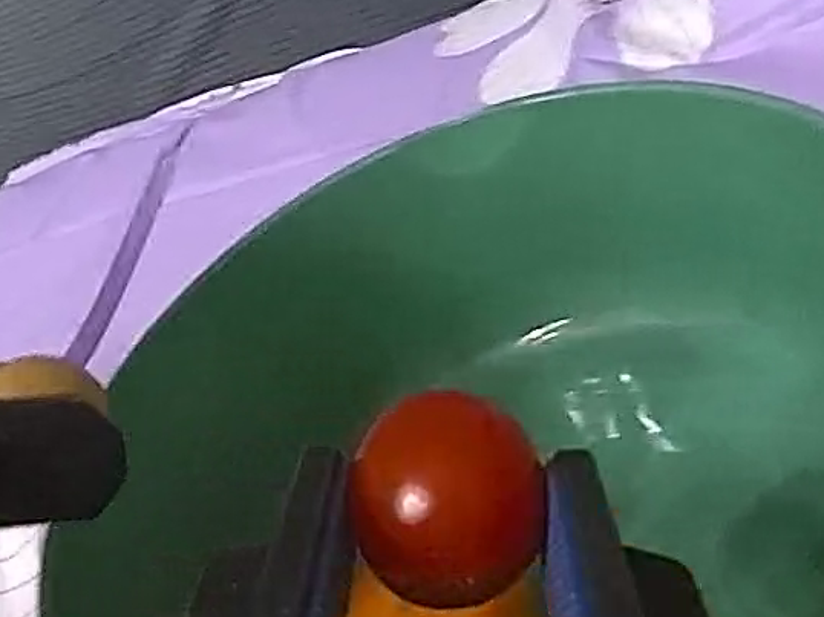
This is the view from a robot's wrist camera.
The red tomato at 446,483 is approximately 2 cm in width.
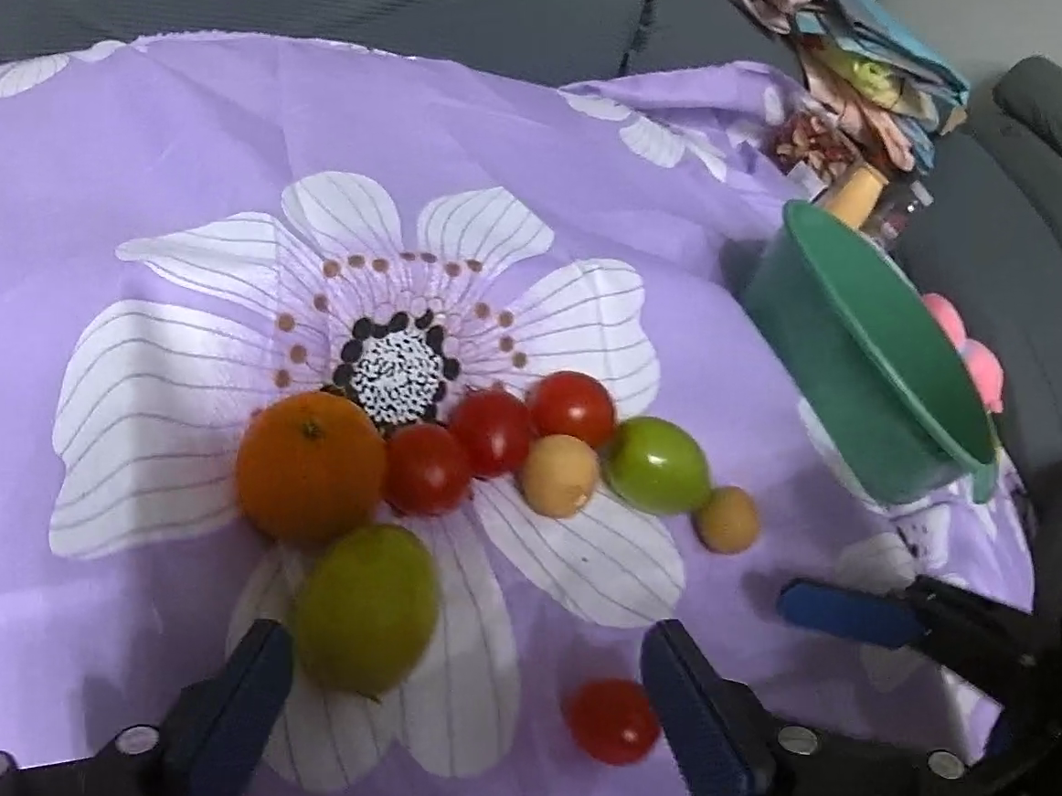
The yellow-green fruit at 364,615 is approximately 3 cm in width.
